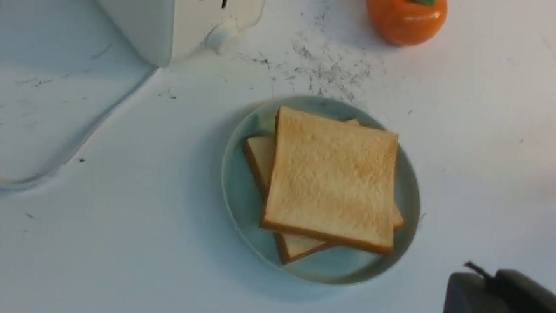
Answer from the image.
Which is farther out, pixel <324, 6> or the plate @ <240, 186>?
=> pixel <324, 6>
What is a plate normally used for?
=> Holding or serving food.
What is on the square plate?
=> The plate is round; it holds sliced bread.
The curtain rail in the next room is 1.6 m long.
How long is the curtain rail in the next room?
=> 1.6 m
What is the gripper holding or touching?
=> The gripper does not appear to be holding or touching anything.
